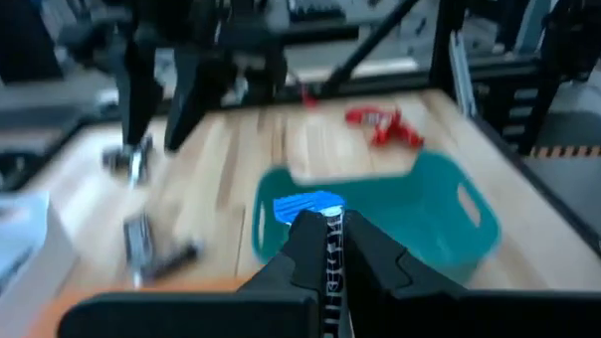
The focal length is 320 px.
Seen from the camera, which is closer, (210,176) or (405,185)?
(405,185)

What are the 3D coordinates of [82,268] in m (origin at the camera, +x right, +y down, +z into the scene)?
(-0.246, 0.113, 0.362)

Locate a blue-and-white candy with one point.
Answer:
[329,256]

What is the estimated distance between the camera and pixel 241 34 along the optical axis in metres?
0.226

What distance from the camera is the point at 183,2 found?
244 millimetres

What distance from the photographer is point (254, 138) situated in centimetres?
55.5

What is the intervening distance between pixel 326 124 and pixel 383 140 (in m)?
0.117

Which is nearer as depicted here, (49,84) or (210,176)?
(210,176)

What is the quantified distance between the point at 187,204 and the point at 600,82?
2.692 metres

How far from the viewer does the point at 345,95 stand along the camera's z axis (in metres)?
0.639

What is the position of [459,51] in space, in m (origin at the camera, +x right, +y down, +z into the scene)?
(0.283, -0.210, 0.569)

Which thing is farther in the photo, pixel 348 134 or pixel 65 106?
pixel 65 106

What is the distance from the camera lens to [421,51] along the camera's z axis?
10.390 feet

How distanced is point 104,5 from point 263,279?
28.0 cm

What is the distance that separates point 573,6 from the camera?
22.31 inches

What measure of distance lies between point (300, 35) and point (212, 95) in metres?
0.695

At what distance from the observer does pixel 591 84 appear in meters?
2.093

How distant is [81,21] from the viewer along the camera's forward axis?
265 millimetres
